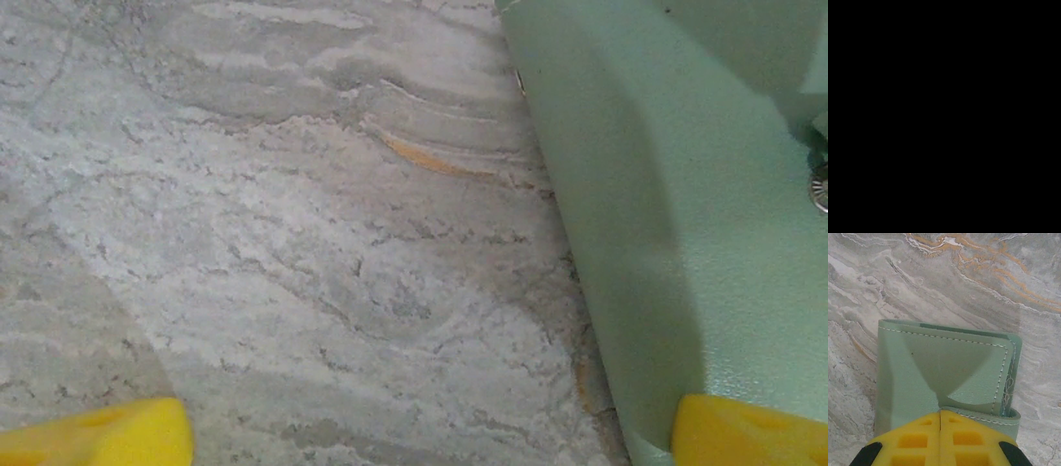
the pale green card holder at pixel (947, 373) distance along gripper axis ... 0.6 inches
claw alignment to the pale green card holder at pixel (947, 373) ... right by 0.2 inches, up by 0.7 inches
